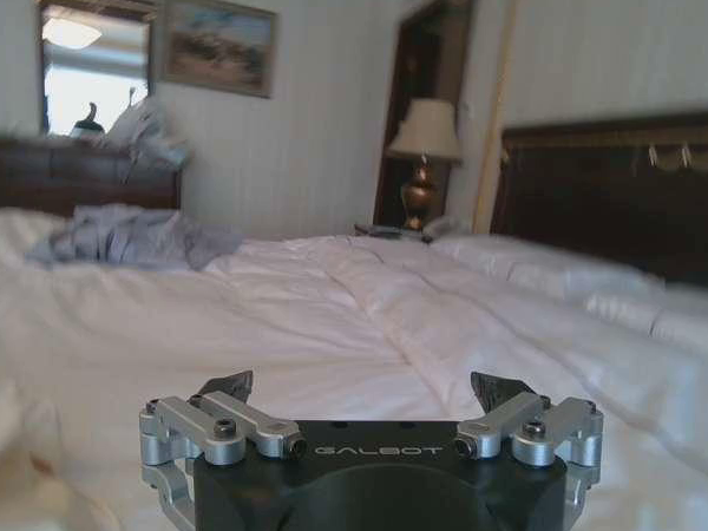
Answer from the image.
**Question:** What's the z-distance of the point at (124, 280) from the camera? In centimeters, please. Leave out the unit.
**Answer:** 97.6

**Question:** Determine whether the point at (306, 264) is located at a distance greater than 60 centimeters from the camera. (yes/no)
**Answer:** yes

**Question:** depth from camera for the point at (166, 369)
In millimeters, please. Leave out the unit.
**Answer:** 616

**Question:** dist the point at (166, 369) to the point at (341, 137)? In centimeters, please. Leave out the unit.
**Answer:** 335.8

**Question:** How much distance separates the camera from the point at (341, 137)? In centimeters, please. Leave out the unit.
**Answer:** 375.8

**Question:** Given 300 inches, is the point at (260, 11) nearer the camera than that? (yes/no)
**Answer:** yes

